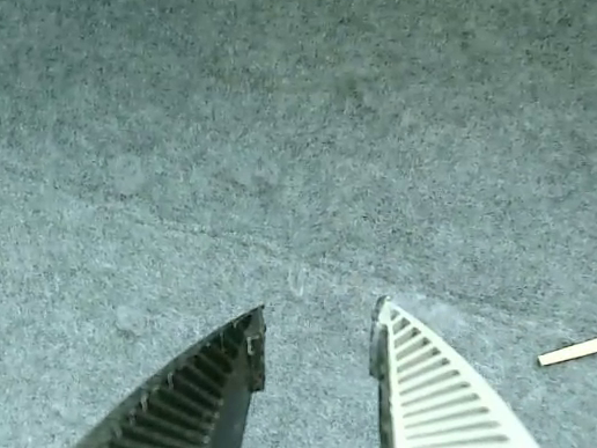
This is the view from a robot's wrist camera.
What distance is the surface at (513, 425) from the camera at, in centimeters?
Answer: About 8.6cm
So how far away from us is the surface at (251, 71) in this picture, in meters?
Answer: About 0.281m
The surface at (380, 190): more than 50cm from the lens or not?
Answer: No
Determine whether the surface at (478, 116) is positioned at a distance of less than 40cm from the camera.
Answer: Yes
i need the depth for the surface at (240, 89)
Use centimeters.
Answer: About 28.1cm
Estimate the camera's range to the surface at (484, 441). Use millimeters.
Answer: About 84mm
